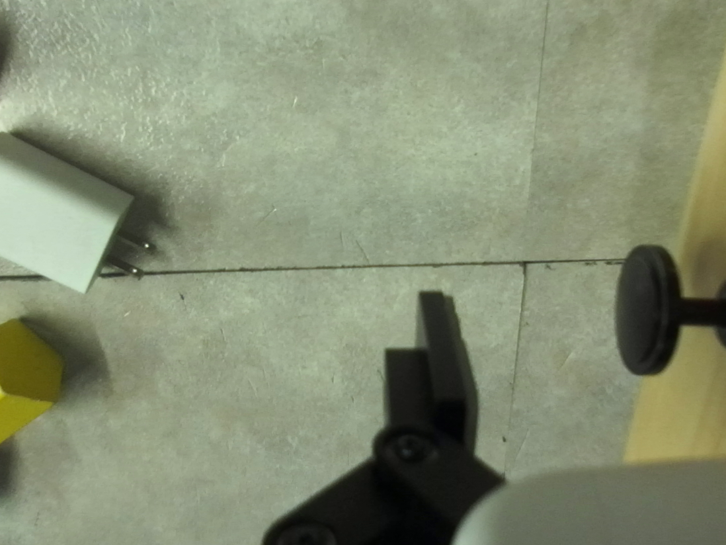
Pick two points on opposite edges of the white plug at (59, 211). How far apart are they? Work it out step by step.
True size: about 4.2 cm
Opposite edges: (32, 270), (79, 169)
Size in pixels = sqrt((79 - 32)^2 + (270 - 169)^2) = 111 px
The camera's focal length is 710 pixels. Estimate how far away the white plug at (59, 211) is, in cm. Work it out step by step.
Depth = focal length * true size / size in pixels = 710 * 4.2 / 111 = 26.9 cm
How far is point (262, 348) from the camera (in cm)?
31.2
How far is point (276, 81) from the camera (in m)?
0.257
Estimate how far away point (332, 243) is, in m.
0.289
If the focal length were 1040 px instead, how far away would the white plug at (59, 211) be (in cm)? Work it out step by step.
Depth = focal length * true size / size in pixels = 1040 * 4.2 / 111 = 39.4 cm
